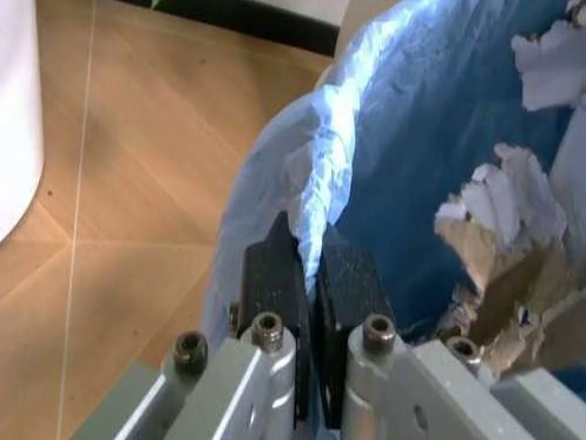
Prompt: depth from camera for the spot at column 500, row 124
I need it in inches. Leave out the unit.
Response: 7.6

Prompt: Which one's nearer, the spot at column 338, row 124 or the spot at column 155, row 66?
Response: spot at column 338, row 124

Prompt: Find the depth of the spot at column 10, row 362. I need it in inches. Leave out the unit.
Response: 15.1

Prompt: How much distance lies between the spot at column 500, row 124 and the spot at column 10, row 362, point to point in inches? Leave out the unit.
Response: 18.5

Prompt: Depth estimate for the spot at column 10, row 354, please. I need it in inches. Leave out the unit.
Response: 15.3

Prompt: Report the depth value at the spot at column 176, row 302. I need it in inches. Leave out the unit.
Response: 19.5

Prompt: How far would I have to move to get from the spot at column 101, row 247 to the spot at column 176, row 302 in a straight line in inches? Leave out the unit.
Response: 4.4

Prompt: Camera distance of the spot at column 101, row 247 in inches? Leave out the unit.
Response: 19.2

